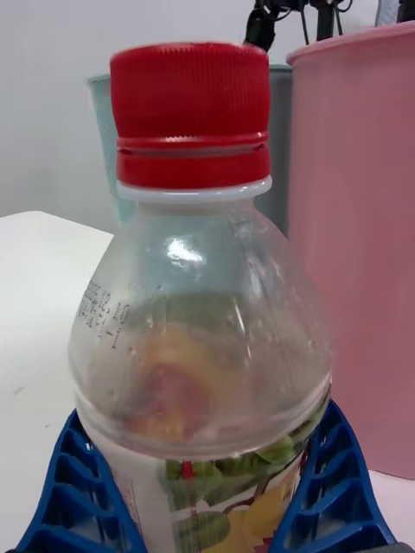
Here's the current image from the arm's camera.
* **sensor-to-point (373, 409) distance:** 0.182 m
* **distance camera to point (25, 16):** 1.087 m
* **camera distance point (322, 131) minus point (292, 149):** -0.031 m
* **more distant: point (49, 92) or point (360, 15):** point (360, 15)
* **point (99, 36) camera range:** 1.277 m
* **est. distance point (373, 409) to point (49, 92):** 1.412 m
